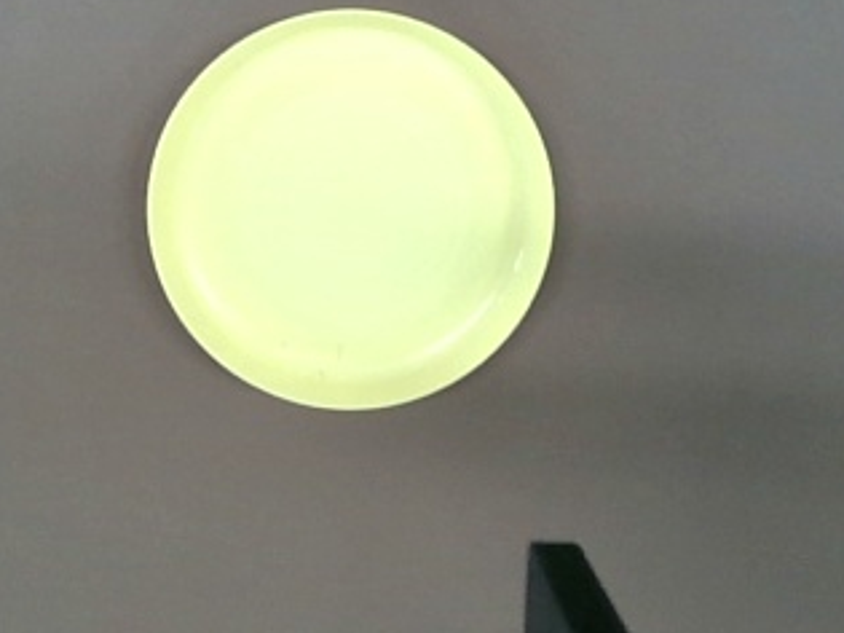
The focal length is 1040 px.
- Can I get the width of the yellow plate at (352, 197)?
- Approximately 18.6 cm.
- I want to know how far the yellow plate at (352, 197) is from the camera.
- Approximately 48.5 cm.
